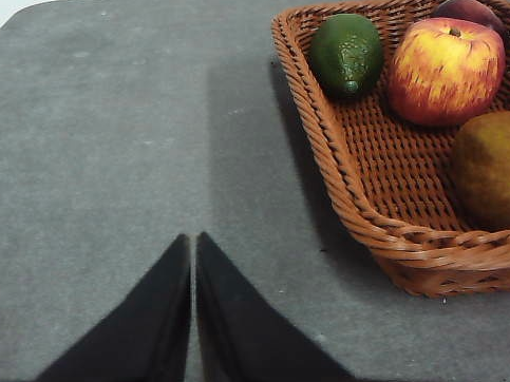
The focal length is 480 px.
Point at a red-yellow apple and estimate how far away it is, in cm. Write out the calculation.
Location: (446, 70)
Edges: (445, 17), (445, 126)
Span in pixels = 126 - 17 = 109 px
Real span ≈ 7.5 cm
Depth = focal length · real span / span in pixels = 480 · 7.5 / 109 = 33.0 cm
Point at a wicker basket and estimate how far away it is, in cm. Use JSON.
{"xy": [365, 216], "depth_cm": 20.5}
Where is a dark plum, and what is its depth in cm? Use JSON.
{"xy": [471, 8], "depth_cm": 36.0}
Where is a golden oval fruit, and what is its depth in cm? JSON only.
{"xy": [490, 170], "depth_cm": 24.1}
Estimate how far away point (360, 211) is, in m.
0.21
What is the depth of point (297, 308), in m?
0.24
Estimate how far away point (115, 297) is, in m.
0.26
